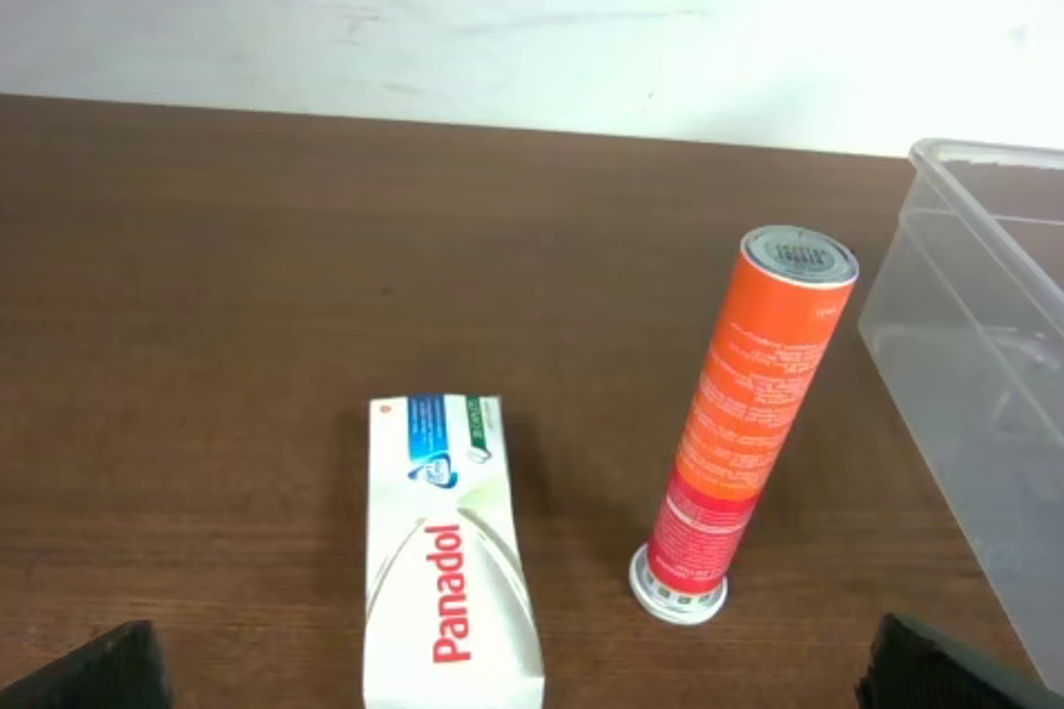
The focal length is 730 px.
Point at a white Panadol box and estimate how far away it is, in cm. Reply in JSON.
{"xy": [449, 627], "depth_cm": 21.1}
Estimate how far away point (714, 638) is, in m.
0.248
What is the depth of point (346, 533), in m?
0.267
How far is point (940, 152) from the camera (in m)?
0.335
